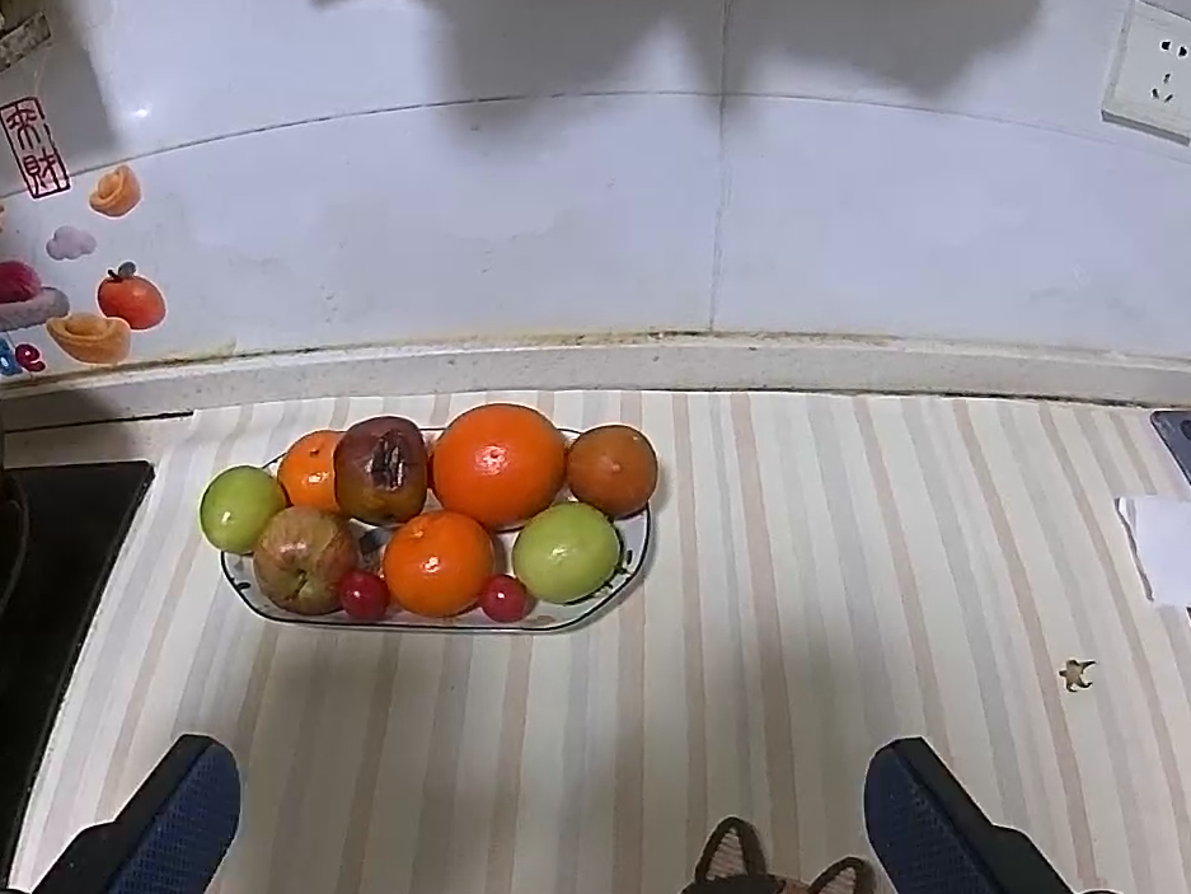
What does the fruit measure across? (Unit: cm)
6.1
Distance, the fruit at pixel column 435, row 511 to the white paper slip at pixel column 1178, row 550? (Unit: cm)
54.1
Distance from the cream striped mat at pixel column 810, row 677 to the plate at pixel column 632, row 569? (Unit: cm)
12.2
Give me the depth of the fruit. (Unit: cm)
47.0
